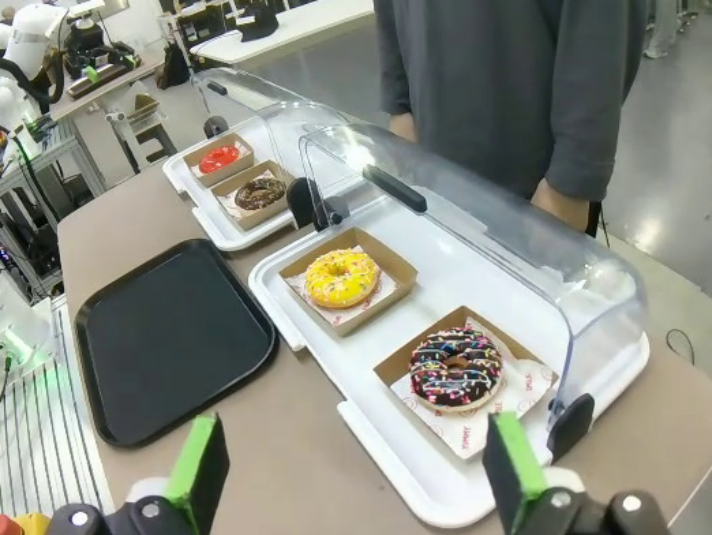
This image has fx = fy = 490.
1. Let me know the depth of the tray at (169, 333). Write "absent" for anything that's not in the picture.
64.2 cm
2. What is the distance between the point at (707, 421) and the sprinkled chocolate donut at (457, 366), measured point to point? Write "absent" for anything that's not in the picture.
26.7 cm
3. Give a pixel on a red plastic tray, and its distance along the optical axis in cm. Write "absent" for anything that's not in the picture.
absent
